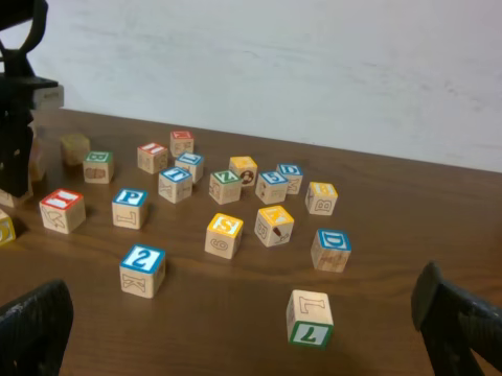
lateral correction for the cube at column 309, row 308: Right
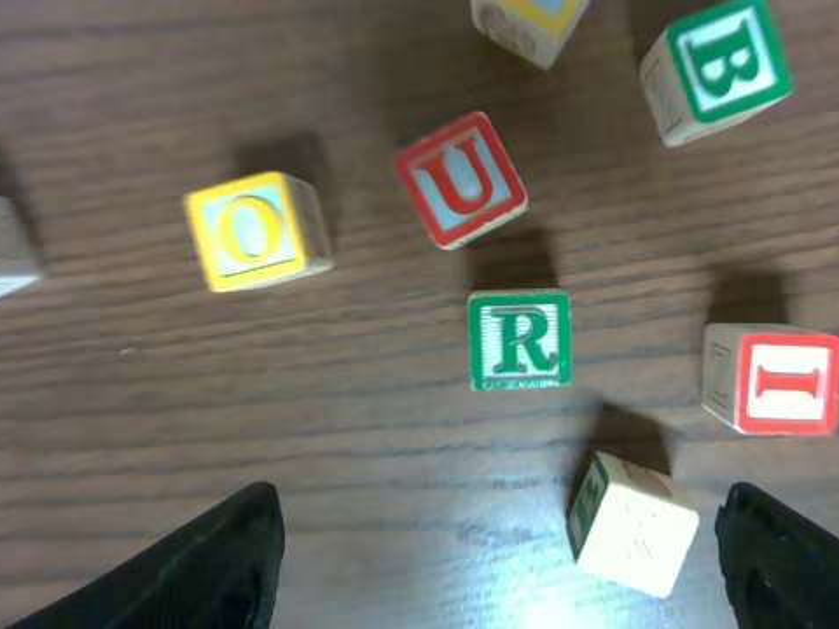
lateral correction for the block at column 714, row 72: Right
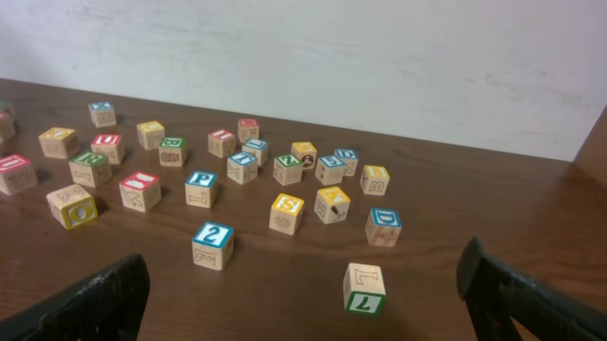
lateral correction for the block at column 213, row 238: Left
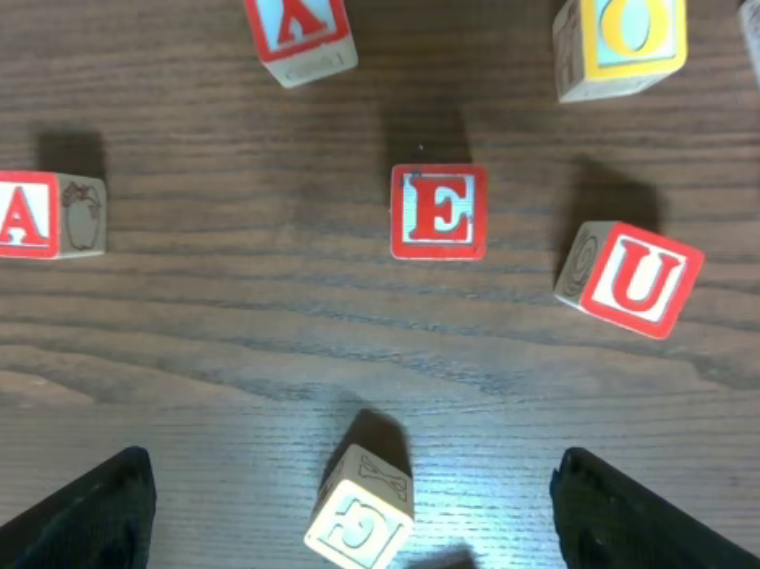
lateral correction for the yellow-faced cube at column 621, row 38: Right
